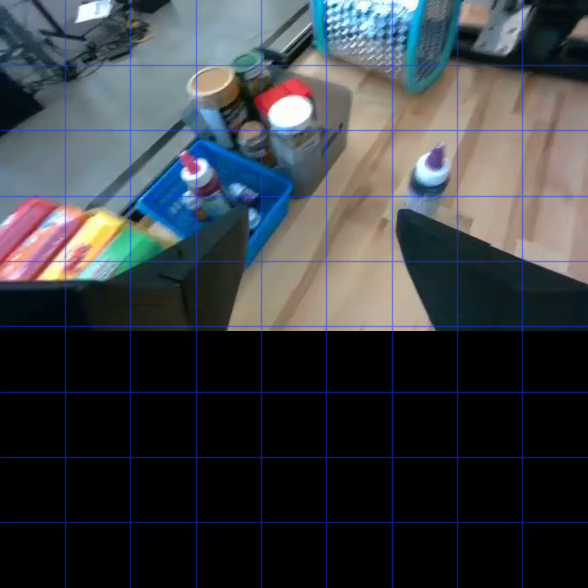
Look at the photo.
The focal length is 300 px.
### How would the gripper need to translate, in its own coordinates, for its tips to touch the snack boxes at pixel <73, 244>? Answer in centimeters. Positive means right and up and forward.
[-19.0, -8.3, +10.4]

